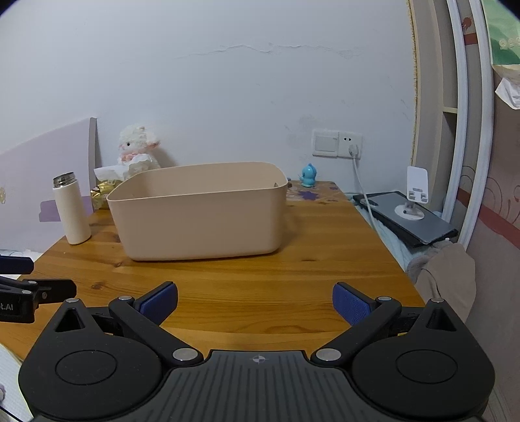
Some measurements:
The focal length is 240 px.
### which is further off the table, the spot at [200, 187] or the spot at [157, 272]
The spot at [200, 187]

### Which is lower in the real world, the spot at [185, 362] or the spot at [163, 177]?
The spot at [163, 177]

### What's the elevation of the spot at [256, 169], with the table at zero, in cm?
10.4 cm

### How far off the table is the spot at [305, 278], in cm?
0.0 cm

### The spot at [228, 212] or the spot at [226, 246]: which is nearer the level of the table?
The spot at [226, 246]

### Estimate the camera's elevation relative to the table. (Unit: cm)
22.0 cm

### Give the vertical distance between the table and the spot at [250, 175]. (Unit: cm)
9.1 cm

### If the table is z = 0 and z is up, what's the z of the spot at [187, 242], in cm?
4.3 cm

